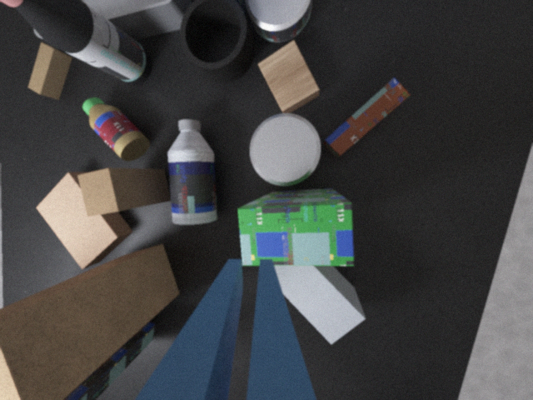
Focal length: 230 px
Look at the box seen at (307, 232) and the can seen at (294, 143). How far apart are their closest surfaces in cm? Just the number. 1.3
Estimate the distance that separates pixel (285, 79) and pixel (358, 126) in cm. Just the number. 11.4
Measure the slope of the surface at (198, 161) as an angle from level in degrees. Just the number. 45
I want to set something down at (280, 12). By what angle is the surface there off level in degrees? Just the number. 0
